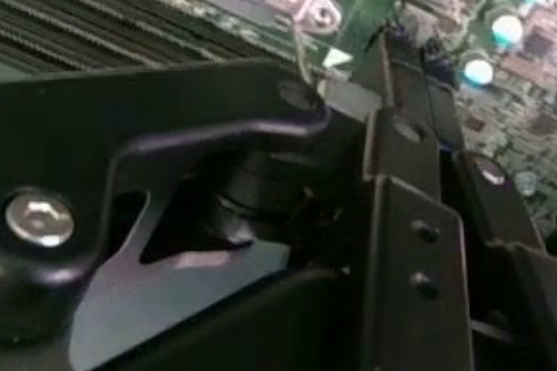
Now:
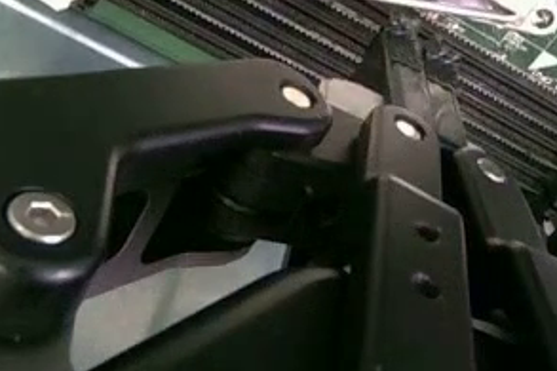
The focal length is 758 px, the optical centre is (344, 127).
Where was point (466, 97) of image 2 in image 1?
hidden
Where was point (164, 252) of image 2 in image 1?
on the gripper
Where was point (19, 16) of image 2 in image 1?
out of view
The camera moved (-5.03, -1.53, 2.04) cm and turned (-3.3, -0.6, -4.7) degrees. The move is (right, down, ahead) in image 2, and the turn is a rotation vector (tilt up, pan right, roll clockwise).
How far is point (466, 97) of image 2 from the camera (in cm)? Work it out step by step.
Same point in image 1: hidden, so can't triangulate
Depth ~ 20.0 cm
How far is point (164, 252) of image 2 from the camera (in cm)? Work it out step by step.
Same point in image 1: it moves with the camera, so can't triangulate
Depth ~ 10.2 cm
